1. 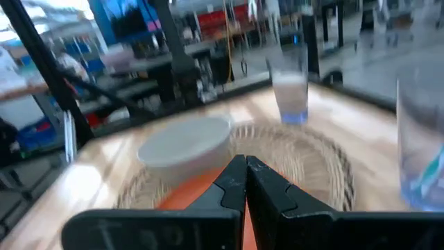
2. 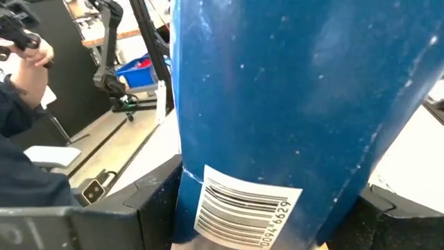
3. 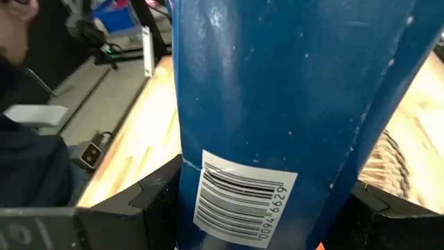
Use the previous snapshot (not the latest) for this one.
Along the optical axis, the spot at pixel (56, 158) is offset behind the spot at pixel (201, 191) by 76.6 cm.
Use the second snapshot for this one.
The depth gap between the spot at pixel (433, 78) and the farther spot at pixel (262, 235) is 2.1 cm.
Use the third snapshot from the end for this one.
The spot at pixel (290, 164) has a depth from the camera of 35.9 cm.
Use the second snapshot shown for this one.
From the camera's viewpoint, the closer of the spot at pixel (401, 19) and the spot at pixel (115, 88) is the spot at pixel (401, 19).
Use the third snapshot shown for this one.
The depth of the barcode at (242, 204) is 6.5 cm.
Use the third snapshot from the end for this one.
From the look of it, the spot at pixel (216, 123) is 45.1 cm from the camera.
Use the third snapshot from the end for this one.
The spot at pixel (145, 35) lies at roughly 147.8 cm from the camera.
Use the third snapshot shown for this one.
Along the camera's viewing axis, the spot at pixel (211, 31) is 5.1 cm out.
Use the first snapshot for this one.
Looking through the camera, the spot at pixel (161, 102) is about 115.0 cm away.
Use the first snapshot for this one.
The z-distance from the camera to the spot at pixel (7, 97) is 226.7 cm.
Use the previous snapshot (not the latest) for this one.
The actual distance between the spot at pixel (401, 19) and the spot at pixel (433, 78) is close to 1.6 cm.
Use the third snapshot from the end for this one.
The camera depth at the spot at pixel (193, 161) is 32.9 cm.
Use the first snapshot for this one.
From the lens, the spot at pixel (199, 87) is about 74.1 cm away.
